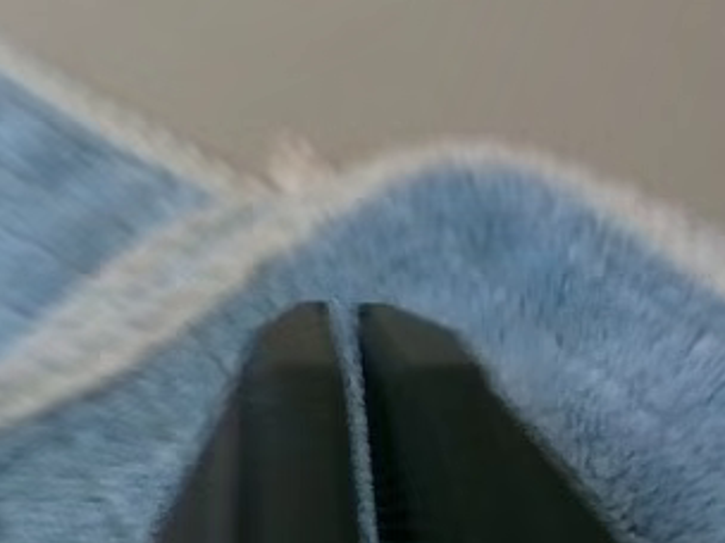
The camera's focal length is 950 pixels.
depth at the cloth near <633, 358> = 11.3 cm
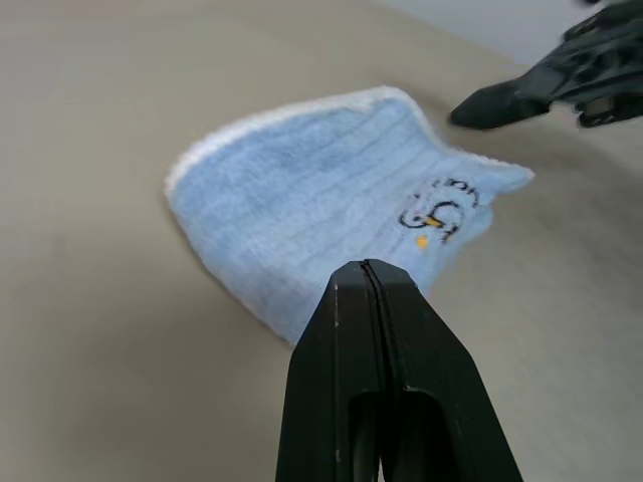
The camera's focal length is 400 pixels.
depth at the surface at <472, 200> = 22.4 cm
